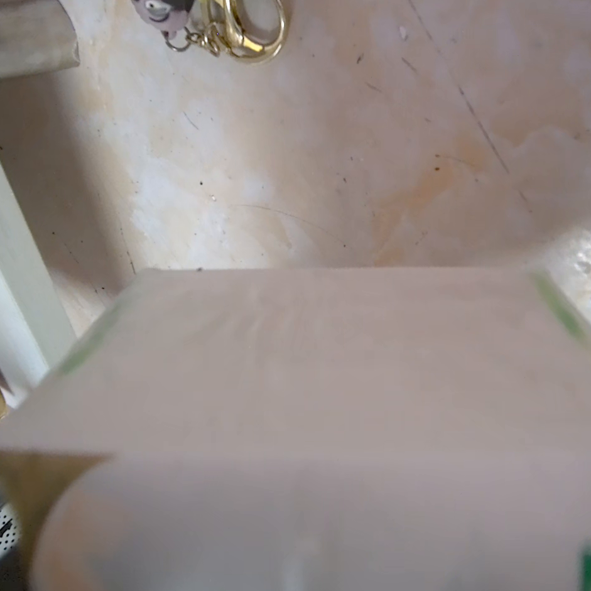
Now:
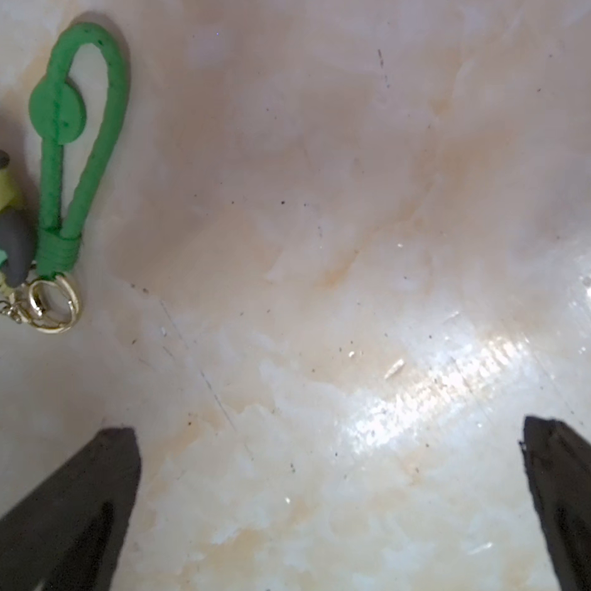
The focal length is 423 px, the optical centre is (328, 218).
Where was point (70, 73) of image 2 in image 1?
out of view
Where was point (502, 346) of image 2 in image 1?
out of view
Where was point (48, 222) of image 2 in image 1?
out of view
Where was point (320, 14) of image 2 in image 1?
out of view
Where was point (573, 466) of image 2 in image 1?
on the gripper
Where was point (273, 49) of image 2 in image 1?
out of view
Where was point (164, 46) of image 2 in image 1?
out of view
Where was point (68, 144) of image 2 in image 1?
out of view
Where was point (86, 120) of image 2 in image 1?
out of view
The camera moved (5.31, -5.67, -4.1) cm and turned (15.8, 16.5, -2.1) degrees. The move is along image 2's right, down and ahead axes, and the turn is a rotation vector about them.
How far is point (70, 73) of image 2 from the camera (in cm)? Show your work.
Same point in image 1: out of view, so can't triangulate
Depth by eye ≈ 15.7 cm
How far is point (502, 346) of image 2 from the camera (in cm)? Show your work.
Same point in image 1: out of view, so can't triangulate
Depth by eye ≈ 14.3 cm
